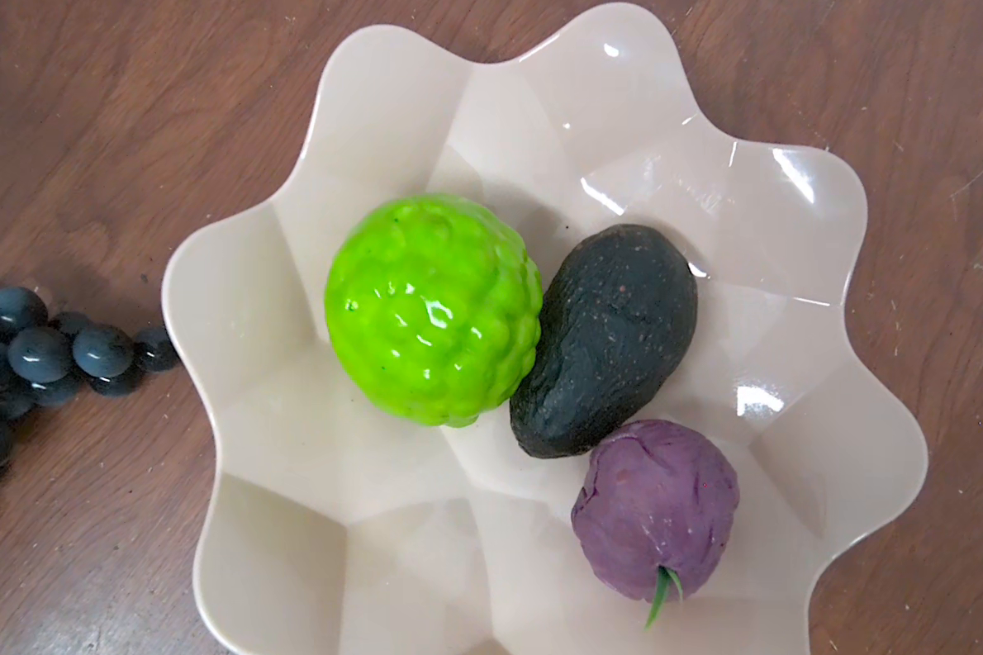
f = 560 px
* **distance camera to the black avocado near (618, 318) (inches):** 7.7
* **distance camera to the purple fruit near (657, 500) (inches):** 7.0
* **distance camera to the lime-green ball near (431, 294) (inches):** 6.7
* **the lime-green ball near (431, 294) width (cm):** 6.9
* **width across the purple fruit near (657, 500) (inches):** 2.2
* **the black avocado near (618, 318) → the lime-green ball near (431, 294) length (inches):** 2.7
